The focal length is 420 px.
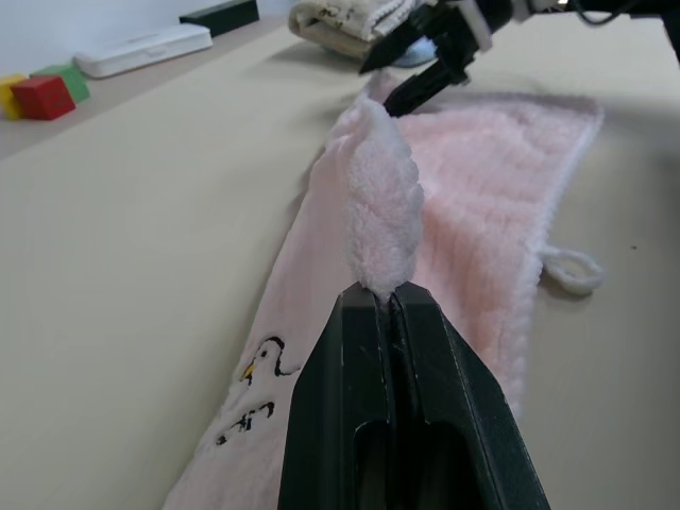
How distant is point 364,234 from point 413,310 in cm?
2.2

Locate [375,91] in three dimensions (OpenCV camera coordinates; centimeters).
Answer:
(3.5, -16.2, 40.9)

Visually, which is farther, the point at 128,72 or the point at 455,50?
the point at 128,72

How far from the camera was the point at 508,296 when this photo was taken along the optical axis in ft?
0.648

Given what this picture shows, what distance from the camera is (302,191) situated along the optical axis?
0.292m

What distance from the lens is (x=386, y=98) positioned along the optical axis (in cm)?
39.6

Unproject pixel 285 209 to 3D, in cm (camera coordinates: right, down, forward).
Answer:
(-3.6, -3.1, 27.5)

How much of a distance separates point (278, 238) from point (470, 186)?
0.415ft

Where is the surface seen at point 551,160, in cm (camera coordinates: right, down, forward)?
(15.2, -6.8, 29.7)

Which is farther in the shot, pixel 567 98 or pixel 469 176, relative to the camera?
pixel 567 98

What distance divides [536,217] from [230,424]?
20.1 centimetres

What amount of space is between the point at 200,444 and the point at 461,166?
0.768ft

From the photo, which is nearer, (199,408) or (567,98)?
(199,408)

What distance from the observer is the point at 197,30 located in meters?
0.678

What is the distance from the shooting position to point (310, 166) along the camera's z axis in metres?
0.322

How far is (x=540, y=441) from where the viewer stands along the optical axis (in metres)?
0.146

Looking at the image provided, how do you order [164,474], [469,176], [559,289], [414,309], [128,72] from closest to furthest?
1. [414,309]
2. [164,474]
3. [559,289]
4. [469,176]
5. [128,72]

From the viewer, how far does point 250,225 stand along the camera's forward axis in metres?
0.265

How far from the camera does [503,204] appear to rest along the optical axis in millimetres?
252

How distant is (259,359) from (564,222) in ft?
0.613

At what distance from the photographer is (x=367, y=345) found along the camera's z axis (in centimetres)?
6.8

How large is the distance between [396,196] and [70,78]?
1.892 ft

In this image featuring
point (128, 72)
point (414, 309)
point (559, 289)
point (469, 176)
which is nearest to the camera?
point (414, 309)
